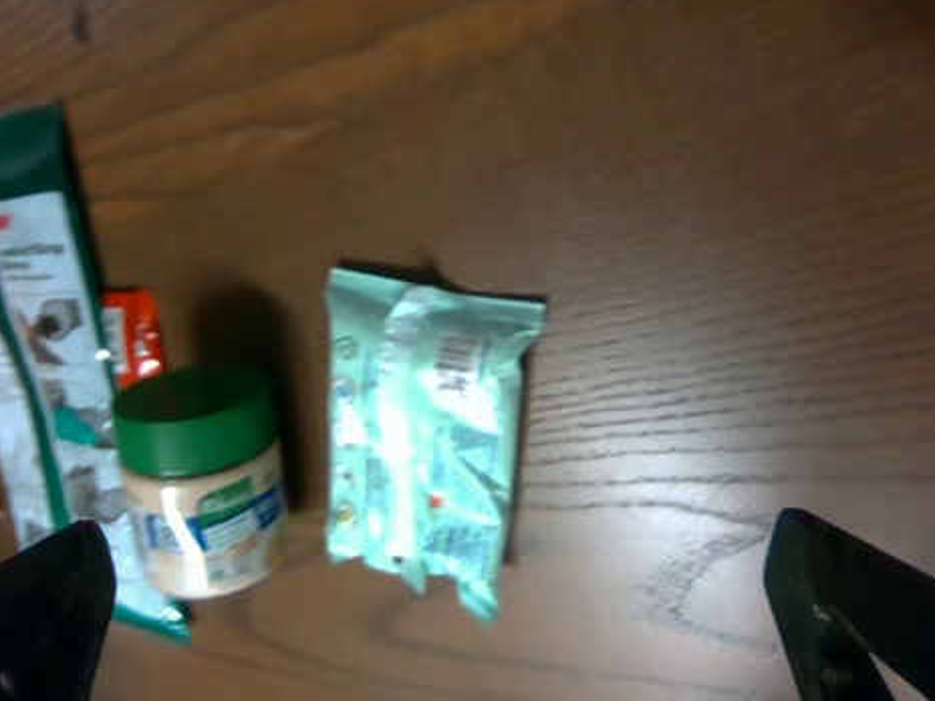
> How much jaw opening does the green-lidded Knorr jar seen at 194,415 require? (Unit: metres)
Probably around 0.060 m.
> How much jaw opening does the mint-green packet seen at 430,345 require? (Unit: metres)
Probably around 0.074 m.
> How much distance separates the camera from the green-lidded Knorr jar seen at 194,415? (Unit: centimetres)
25.2 cm from the camera.
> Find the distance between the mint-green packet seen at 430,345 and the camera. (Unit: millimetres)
Depth: 238 mm.
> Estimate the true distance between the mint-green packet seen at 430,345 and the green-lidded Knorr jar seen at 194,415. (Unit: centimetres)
I get 9.6 cm.
